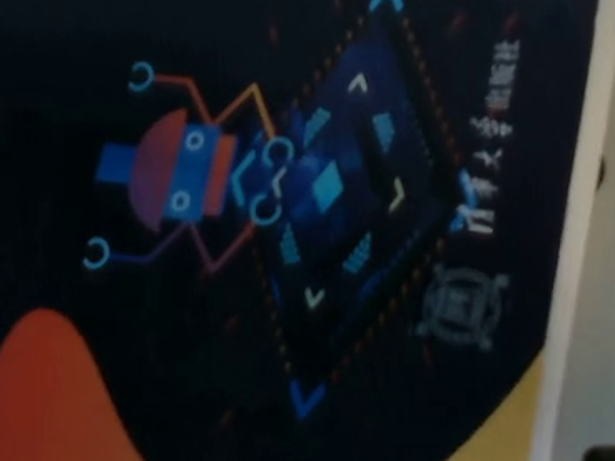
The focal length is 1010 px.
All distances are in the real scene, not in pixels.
The spot at (430, 109) and the spot at (157, 129): distance? Roughly is fine.
=> Approximately 2 inches.
Distance from the spot at (122, 99) to the spot at (248, 74)? Roughly is fine.
=> Approximately 1 inch.
Where along the depth axis is the spot at (157, 129), counting from the camera? Roughly is fine.
=> It's 8 inches away.
